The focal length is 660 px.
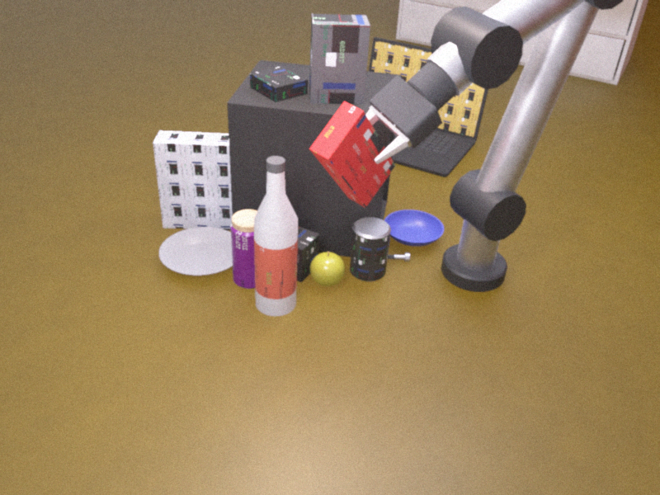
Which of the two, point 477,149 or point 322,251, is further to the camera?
point 477,149

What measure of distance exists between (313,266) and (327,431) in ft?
1.191

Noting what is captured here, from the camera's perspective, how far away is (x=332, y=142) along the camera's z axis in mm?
960

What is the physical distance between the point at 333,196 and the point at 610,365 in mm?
589

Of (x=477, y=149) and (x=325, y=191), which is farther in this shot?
(x=477, y=149)

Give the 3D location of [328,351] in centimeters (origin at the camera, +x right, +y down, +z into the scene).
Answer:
(-0.2, 18.1, 114.0)

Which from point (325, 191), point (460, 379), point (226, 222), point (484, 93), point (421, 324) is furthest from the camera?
point (484, 93)

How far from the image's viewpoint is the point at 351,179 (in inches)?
40.54

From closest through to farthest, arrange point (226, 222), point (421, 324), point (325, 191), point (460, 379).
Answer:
point (460, 379)
point (421, 324)
point (325, 191)
point (226, 222)

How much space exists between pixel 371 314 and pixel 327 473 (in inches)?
14.09

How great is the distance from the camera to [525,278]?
4.402ft

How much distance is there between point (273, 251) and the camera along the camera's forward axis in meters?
1.126

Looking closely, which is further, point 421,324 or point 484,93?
point 484,93

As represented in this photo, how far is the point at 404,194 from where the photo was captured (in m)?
1.599

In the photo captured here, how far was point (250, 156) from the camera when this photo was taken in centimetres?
127.8

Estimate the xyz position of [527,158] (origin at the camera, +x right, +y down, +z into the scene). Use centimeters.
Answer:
(35.4, -15.9, 117.9)

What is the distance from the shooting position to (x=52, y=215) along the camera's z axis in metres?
1.449

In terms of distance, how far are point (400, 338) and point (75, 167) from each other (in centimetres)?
95.6

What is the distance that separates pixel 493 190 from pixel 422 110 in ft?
0.903

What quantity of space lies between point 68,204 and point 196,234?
33.4 centimetres

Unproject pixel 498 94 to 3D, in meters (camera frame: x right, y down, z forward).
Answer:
(0.555, -0.503, 2.164)

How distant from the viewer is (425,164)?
1706 mm

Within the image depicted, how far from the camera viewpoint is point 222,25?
2629mm
